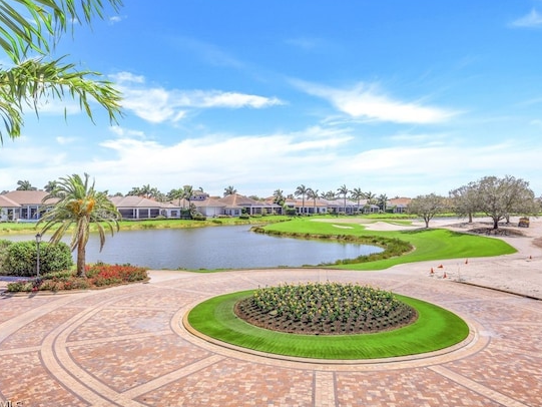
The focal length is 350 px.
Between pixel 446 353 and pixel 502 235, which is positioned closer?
pixel 446 353

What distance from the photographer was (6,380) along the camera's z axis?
956cm

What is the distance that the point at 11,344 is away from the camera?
12.0 m

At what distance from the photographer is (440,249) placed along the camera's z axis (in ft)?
135

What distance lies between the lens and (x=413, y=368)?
10316 millimetres

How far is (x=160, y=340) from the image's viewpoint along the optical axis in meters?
12.4

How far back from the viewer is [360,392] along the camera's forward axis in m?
8.97

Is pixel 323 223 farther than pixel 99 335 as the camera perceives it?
Yes

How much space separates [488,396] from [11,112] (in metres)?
14.4

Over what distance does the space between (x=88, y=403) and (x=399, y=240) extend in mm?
45921

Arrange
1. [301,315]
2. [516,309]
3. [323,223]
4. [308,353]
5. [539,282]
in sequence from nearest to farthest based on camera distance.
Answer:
[308,353], [301,315], [516,309], [539,282], [323,223]

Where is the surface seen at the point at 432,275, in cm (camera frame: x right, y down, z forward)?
(1129, 502, 2458)

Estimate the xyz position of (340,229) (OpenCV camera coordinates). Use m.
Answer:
(12.66, 4.70, 64.43)

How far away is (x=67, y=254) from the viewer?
2404cm

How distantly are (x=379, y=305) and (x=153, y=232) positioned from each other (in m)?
60.8

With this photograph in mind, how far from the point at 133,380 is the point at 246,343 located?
381cm

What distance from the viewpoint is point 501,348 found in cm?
1183

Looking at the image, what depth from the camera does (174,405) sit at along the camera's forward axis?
841 cm

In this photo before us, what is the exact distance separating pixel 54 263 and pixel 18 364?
14318 millimetres

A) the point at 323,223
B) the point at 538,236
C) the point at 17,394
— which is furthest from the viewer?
the point at 323,223

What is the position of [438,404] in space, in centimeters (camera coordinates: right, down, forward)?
(401, 482, 841)

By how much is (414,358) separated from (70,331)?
12.2m

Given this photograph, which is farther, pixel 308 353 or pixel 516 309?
pixel 516 309
